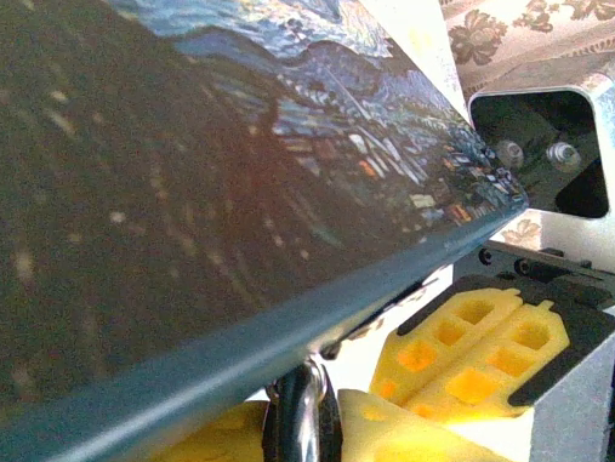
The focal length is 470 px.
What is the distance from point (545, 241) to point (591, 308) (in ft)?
0.157

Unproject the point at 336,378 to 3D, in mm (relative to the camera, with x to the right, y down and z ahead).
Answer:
(16, 81, 254)

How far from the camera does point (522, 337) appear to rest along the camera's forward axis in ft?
0.436

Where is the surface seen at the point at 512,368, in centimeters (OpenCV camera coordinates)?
(5.4, 3.6, 12.3)

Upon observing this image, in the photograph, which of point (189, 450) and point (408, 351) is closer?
point (189, 450)

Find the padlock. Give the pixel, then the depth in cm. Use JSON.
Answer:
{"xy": [297, 439], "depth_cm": 6.5}

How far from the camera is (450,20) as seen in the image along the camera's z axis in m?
0.621

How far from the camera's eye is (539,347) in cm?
12.9

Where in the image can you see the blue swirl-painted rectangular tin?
(206, 199)

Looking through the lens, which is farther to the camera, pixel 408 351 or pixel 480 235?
pixel 408 351

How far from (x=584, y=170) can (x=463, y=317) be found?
0.055 meters

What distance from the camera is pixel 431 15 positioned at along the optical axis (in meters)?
0.529

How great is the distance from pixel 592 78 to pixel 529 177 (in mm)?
37

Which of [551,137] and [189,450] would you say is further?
[551,137]

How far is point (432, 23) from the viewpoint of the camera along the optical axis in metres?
0.529

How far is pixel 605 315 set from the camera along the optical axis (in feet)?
0.416

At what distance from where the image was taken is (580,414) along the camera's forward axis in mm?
120

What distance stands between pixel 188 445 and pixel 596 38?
0.647 meters

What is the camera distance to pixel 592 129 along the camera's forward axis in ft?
0.419
